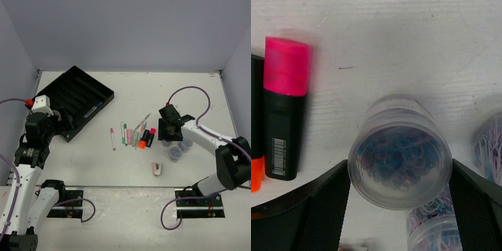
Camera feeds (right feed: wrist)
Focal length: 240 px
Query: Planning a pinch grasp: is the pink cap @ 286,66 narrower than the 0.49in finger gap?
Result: No
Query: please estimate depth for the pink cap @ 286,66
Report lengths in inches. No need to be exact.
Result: 6in
